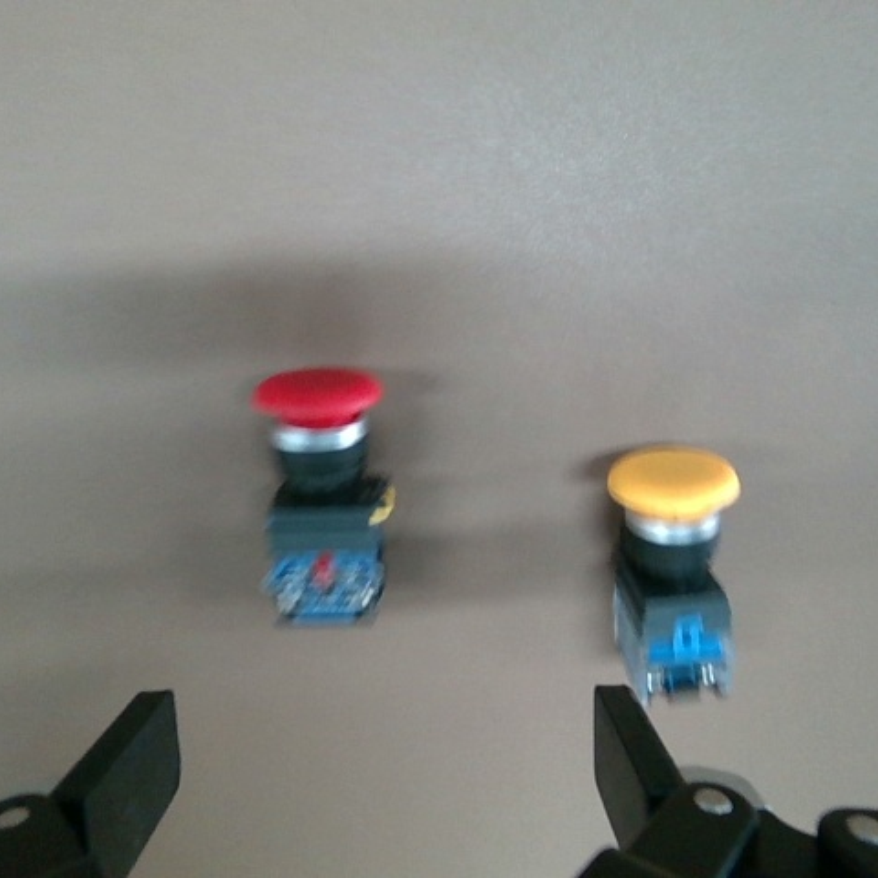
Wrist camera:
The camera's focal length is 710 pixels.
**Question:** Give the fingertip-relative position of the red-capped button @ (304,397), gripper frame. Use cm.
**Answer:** left 2.7, up 6.7, forward 5.5

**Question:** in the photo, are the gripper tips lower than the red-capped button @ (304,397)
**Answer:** yes

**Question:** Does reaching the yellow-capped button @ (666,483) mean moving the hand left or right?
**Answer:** right

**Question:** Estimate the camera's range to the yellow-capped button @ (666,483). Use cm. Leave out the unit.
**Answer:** 21.5

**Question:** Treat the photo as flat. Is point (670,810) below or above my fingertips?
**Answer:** below

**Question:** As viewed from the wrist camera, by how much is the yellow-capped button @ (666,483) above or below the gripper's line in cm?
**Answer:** up 4.1

